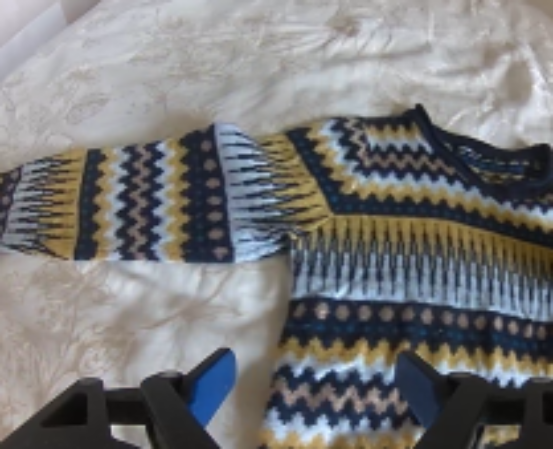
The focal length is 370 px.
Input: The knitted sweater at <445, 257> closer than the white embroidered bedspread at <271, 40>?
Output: yes
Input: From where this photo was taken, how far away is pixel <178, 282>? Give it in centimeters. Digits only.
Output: 28.6
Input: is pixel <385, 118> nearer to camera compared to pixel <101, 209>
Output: no
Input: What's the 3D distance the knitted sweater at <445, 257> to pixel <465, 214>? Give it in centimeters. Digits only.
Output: 6.0
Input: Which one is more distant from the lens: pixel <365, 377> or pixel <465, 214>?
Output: pixel <465, 214>
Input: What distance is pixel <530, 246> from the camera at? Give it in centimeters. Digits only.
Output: 29.7
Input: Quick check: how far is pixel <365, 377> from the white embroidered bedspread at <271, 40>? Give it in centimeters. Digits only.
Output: 43.2
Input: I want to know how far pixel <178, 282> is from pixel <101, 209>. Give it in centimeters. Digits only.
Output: 10.7
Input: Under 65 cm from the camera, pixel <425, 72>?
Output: yes
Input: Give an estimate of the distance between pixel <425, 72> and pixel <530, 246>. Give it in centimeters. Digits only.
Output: 26.8
